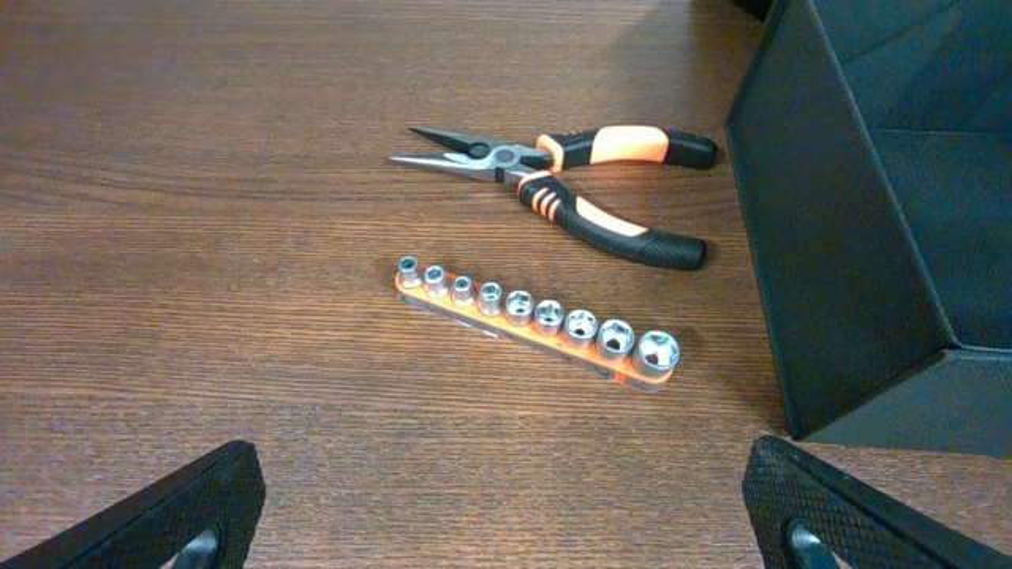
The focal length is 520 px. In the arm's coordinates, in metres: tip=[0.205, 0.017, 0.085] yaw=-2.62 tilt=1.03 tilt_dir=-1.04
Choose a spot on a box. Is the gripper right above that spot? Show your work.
Box: at (865, 206)
Spot straight below the gripper: (508, 538)
Error right in the picture ≈ 0.111 m
Error up in the picture ≈ 0.083 m
Picture right, in the arm's axes = (cos(yaw), sin(yaw)) = (cos(-2.62), sin(-2.62)) = (-0.867, -0.498)
Picture up, in the arm's axes = (-sin(yaw), cos(yaw)) = (0.498, -0.867)
Move = error right * picture right + error up * picture up = 0.111 * (-0.867, -0.498) + 0.083 * (0.498, -0.867) = (-0.055, -0.127) m
New position = tip + move = (0.205, 0.017) + (-0.055, -0.127) = (0.150, -0.110) m
Distance to move = sqrt((-0.055)^2 + (-0.127)^2) = 0.138 m
Lined up (within 0.02 m)? 0.138 >= 0.02, so no
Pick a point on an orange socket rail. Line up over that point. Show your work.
Orange socket rail: at (494, 324)
Spot straight below the gripper: (508, 538)
Error right in the picture ≈ -0.006 m
Error up in the picture ≈ 0.080 m
Picture right, in the arm's axes = (cos(yaw), sin(yaw)) = (cos(-2.62), sin(-2.62)) = (-0.867, -0.498)
Picture up, in the arm's axes = (-sin(yaw), cos(yaw)) = (0.498, -0.867)
Move = error right * picture right + error up * picture up = -0.006 * (-0.867, -0.498) + 0.080 * (0.498, -0.867) = (0.045, -0.066) m
New position = tip + move = (0.205, 0.017) + (0.045, -0.066) = (0.250, -0.049) m
Distance to move = sqrt(0.045^2 + (-0.066)^2) = 0.080 m
Lined up before moving (within 0.02 m)? 0.080 >= 0.02, so no
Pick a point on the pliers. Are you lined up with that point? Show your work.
Pliers: at (494, 160)
Spot straight below the gripper: (508, 538)
Error right in the picture ≈ -0.008 m
Error up in the picture ≈ 0.173 m
Picture right, in the arm's axes = (cos(yaw), sin(yaw)) = (cos(-2.62), sin(-2.62)) = (-0.867, -0.498)
Picture up, in the arm's axes = (-sin(yaw), cos(yaw)) = (0.498, -0.867)
Move = error right * picture right + error up * picture up = -0.008 * (-0.867, -0.498) + 0.173 * (0.498, -0.867) = (0.093, -0.146) m
New position = tip + move = (0.205, 0.017) + (0.093, -0.146) = (0.298, -0.129) m
Distance to move = sqrt(0.093^2 + (-0.146)^2) = 0.173 m
Lined up (within 0.02 m)? 0.173 >= 0.02, so no
